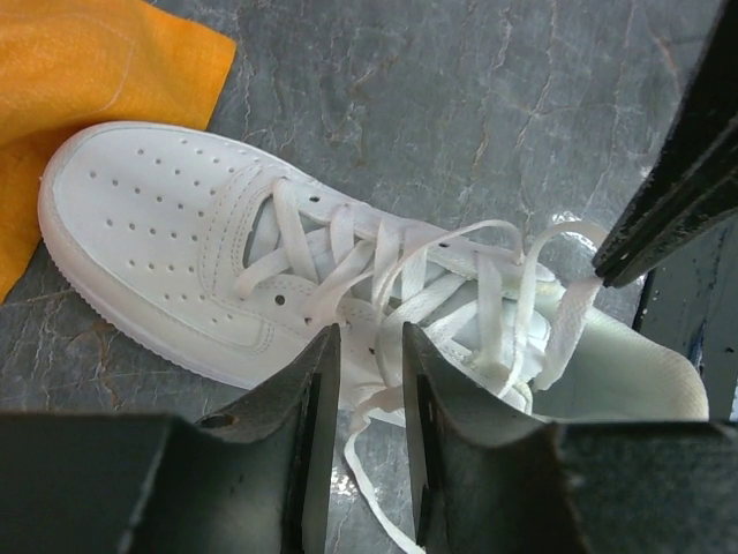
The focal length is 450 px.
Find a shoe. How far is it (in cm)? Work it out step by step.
Location: (203, 245)
Edge pixels: (39, 215), (697, 374)
Size in pixels = sqrt((697 - 39)^2 + (374 - 215)^2) = 677 px
True size ≈ 26.6 cm
Distance from the camera = focal length * true size / size in pixels = 450 * 26.6 / 677 = 17.7 cm
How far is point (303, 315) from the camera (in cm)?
16.4
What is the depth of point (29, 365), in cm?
19.3
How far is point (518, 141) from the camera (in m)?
0.301
